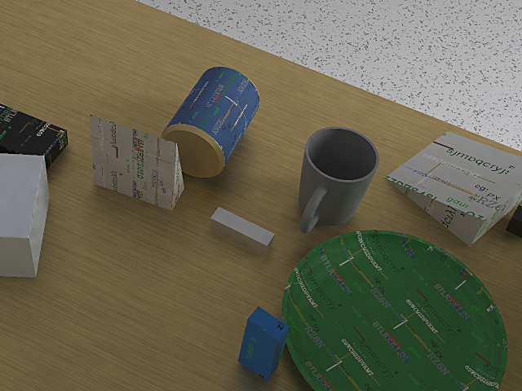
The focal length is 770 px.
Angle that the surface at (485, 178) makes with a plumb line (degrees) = 69
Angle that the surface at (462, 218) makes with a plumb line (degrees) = 0
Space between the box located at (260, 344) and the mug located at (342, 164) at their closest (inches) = 5
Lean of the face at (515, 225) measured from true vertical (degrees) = 0
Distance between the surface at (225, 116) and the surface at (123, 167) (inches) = 5
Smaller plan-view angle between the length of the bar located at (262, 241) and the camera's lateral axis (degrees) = 27
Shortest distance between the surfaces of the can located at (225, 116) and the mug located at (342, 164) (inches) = 3
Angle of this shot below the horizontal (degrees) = 50
